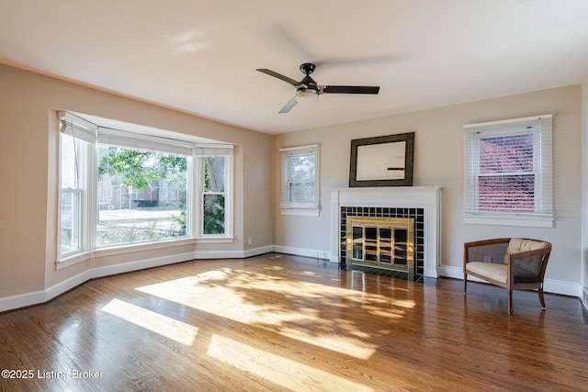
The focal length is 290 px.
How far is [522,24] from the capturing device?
2312 millimetres

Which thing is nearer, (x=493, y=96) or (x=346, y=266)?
(x=493, y=96)

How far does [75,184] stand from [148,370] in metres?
3.04

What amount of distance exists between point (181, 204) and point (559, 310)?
561 cm

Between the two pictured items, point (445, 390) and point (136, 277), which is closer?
point (445, 390)

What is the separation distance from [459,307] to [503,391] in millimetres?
1502

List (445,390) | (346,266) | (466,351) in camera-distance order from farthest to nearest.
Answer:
(346,266)
(466,351)
(445,390)

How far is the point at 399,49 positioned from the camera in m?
2.72

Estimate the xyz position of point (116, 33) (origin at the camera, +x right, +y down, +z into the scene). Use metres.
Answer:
(-1.49, -1.36, 2.44)

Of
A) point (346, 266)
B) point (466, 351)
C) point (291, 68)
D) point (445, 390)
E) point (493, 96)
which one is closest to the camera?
point (445, 390)

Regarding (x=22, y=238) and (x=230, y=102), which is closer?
(x=22, y=238)

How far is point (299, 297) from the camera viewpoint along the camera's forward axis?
3512mm

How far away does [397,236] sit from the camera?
15.3 feet

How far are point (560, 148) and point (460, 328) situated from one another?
107 inches

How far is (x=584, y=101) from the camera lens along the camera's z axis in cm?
344

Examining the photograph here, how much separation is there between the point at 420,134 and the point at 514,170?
1.36 meters

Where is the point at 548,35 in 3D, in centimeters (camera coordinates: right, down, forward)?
(216, -136, 246)

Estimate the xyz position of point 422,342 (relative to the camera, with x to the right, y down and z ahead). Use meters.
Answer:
(1.07, 1.22, 2.42)

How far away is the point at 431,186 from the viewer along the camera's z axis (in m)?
4.33

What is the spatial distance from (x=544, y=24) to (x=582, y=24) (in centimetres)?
30

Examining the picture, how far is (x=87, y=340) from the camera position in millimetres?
2443

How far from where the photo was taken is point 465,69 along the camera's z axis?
3.14 m

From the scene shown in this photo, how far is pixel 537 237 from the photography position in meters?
3.77
